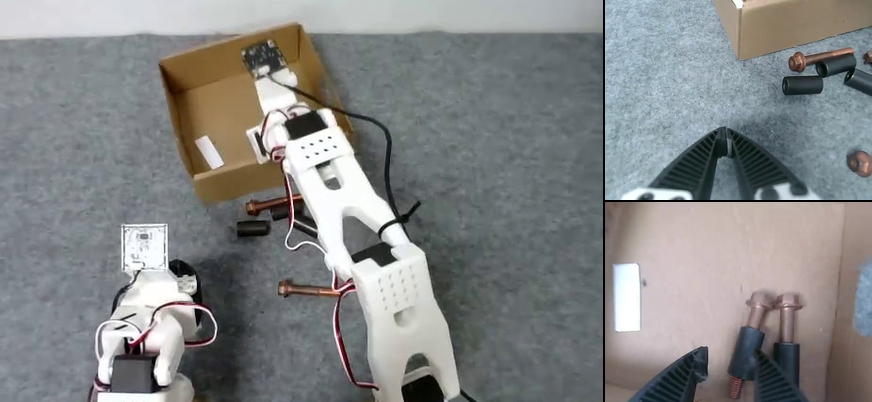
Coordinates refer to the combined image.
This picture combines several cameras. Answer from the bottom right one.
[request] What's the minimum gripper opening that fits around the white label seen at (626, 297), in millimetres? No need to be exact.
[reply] 19 millimetres
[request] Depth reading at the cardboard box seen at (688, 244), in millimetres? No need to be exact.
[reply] 176 millimetres
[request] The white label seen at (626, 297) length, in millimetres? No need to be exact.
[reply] 52 millimetres
